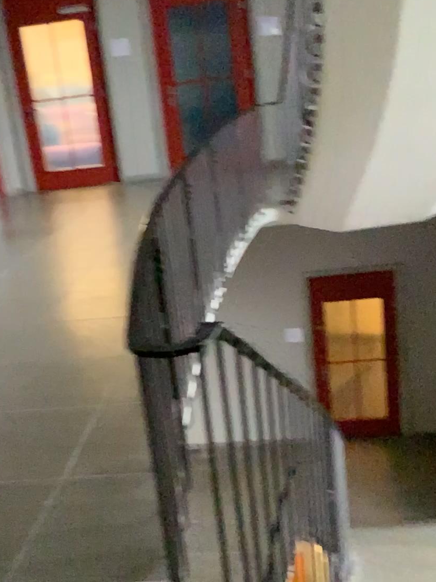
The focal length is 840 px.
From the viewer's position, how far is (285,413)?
9.62 ft

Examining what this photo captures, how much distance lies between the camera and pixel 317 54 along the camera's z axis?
4.69 metres

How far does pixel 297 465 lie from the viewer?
2929mm

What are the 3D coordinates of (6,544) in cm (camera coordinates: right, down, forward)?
(-68, 81, 261)

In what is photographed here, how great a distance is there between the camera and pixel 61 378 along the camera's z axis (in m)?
3.99

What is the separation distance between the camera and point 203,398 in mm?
2274

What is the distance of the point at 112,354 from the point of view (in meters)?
4.25

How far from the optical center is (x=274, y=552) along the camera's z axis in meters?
2.60

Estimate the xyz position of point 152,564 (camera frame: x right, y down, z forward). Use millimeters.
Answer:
(-194, 806, 2429)

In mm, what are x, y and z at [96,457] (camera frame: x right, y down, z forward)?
(-459, 630, 3130)

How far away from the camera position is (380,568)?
4346 millimetres

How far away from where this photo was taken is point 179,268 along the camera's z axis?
13.6 feet
